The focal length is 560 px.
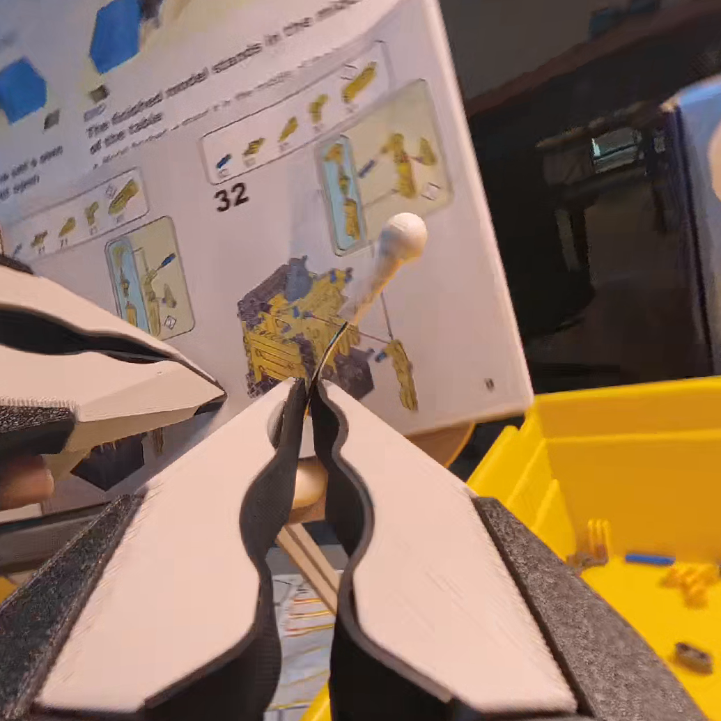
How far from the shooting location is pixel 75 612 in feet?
0.220

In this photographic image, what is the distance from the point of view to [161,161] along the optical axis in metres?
0.204

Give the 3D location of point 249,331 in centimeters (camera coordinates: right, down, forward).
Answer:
(-3.8, -0.8, 18.7)

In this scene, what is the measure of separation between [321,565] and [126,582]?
184 mm

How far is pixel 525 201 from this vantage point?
80.44 inches

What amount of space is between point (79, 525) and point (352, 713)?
150 mm

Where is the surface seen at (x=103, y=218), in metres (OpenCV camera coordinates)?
(-0.096, -0.051, 0.208)

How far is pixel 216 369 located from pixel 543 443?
20.8 cm

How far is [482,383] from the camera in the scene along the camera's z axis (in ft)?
0.519

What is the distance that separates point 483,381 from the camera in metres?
0.158

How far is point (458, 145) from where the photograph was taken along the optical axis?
169mm

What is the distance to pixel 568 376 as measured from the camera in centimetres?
211.7

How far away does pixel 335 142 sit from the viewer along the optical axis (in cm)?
18.3

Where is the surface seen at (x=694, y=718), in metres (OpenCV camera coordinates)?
(0.037, 0.040, 0.061)

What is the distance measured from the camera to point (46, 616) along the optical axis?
0.066 metres
